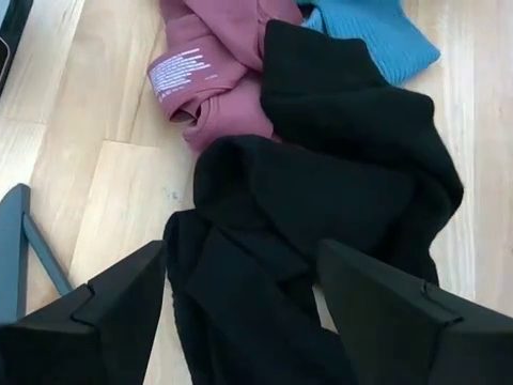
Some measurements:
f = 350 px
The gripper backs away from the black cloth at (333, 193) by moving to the left.
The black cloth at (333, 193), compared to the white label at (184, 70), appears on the right side in the image.
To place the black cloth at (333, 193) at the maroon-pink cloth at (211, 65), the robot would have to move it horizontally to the left in the image.
